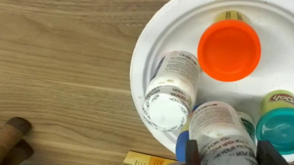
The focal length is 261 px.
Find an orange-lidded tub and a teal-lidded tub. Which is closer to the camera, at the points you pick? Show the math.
Orange-lidded tub: pixel (229, 50), depth ≈ 21.0 cm
Teal-lidded tub: pixel (285, 129), depth ≈ 24.1 cm
Depths: 21.0 < 24.1
Answer: orange-lidded tub
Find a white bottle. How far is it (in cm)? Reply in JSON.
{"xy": [175, 84], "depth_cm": 21.8}
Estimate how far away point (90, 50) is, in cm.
29.3
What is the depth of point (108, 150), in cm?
38.2
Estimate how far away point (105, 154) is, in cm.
38.8
